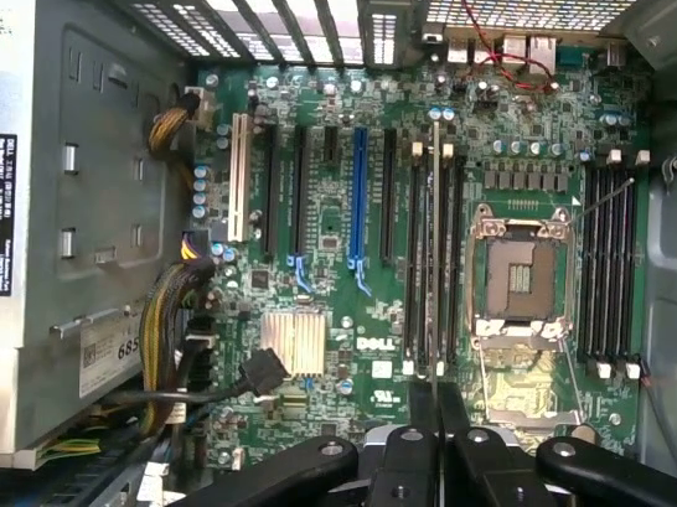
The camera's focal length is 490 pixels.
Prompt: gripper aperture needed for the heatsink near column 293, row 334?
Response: 4.3 centimeters

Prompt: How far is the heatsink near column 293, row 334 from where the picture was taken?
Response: 33.7 centimeters

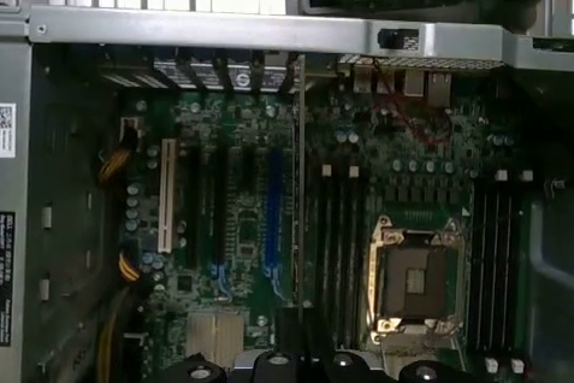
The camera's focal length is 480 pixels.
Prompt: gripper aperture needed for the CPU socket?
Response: 7.9 centimeters

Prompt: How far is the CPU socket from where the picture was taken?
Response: 37.7 centimeters

